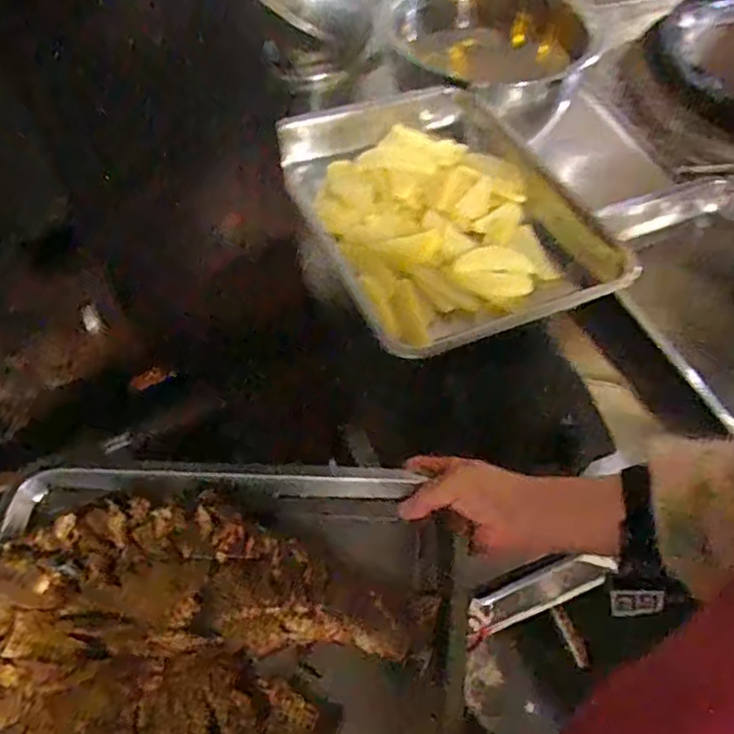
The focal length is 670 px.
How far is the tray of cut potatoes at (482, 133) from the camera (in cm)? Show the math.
Endpoints: (277, 129), (638, 273)
True size ≈ 43.8 cm
Size in the image = sqrt((638 - 277)^2 + (273 - 129)^2) = 389 px
Distance = focal length * true size / size in the image = 670 * 43.8 / 389 = 75.4 cm
